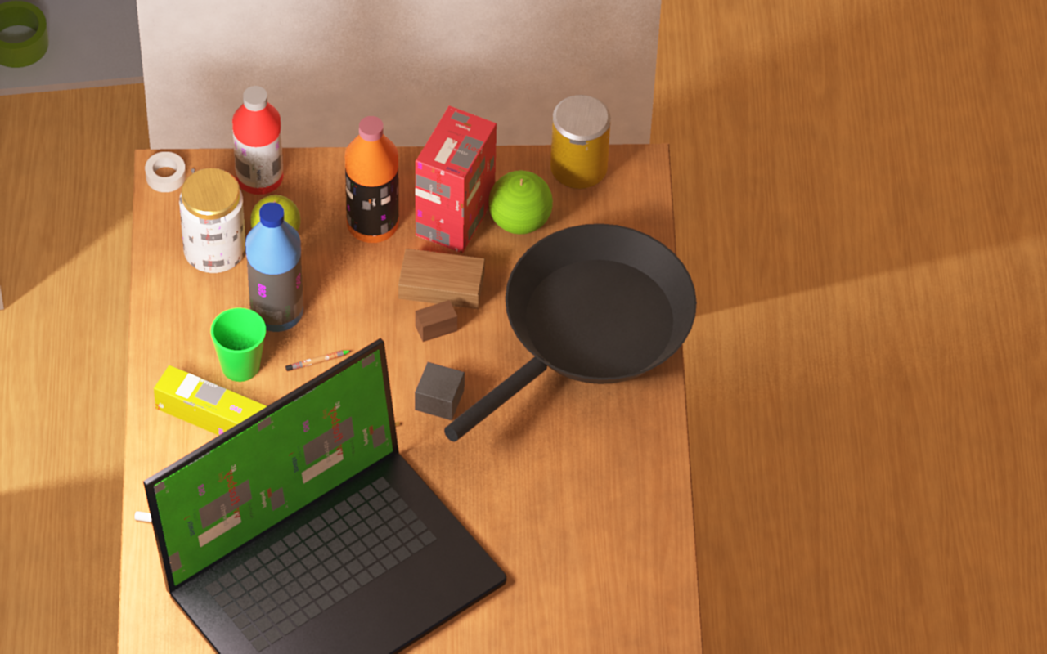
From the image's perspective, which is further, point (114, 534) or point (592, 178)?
point (114, 534)

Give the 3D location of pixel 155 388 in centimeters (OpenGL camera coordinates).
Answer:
(-45.1, -7.6, -468.3)

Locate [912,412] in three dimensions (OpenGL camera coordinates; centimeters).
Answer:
(59.0, -13.0, -579.5)

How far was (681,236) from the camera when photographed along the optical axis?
5975 millimetres

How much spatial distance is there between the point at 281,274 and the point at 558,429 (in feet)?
1.283

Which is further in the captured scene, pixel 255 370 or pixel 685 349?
pixel 685 349

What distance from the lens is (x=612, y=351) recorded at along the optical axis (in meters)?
4.783

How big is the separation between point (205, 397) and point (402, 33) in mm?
797

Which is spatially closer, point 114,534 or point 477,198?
point 477,198

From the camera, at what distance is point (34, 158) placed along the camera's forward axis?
603.4 cm

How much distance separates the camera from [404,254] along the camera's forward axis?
4.828m

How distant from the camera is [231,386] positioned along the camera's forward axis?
4.744 meters

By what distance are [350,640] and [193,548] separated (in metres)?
0.216

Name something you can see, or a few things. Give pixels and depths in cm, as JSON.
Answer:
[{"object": "cup", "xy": [239, 342], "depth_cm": 475.9}]

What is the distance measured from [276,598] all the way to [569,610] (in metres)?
0.350

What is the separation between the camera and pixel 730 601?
5.596m

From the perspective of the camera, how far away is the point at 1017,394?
581.8 centimetres

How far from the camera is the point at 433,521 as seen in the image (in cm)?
462.3
